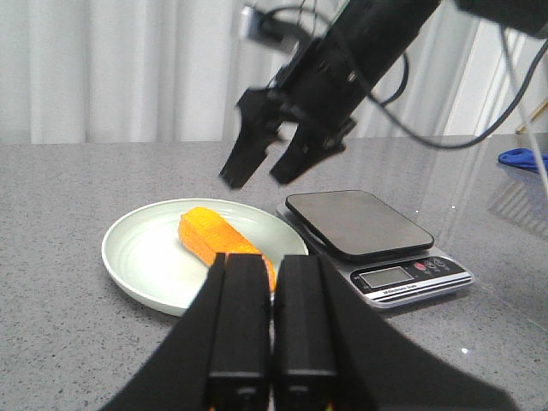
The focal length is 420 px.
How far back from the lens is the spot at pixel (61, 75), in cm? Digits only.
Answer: 64.1
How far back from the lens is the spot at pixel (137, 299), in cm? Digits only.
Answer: 34.2
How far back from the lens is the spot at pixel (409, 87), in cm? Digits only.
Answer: 95.3
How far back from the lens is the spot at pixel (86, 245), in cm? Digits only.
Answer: 43.0
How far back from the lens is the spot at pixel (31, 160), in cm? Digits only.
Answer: 60.5
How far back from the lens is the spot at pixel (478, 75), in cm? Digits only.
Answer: 102.9
